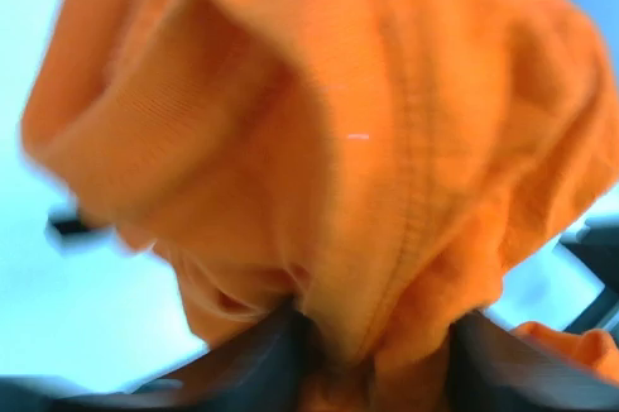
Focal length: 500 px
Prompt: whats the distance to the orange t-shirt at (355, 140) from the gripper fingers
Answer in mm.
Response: 63 millimetres

